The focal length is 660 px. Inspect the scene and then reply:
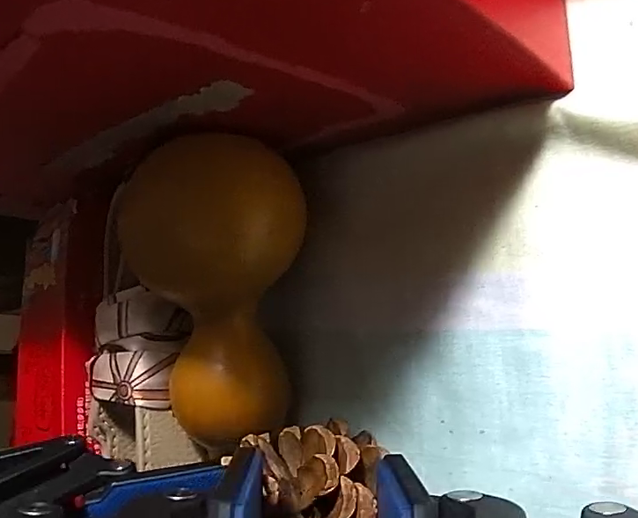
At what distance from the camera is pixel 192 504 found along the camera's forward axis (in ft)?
0.316

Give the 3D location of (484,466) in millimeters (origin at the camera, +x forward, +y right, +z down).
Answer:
(160, 43, 53)

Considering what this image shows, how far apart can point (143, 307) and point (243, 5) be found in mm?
123

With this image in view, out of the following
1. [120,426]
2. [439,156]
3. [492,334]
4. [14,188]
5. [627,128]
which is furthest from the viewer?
[14,188]

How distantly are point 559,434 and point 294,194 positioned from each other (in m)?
0.100

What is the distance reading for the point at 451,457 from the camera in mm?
168

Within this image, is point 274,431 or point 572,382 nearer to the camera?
point 572,382

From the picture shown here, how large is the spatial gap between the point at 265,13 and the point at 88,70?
5.4cm

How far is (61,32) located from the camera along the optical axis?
13.6cm

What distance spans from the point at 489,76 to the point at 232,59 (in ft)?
0.207

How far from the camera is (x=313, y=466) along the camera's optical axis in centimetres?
14.1

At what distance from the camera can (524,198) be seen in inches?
6.45

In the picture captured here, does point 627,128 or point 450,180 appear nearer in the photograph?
point 627,128

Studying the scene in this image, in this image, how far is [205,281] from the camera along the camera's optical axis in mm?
189

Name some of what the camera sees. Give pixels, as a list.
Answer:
- pine cone (321,512)

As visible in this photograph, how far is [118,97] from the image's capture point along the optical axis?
0.174 m

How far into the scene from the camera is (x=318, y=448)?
5.73 inches

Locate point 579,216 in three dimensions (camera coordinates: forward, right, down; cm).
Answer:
(15.1, 6.3, -1.1)
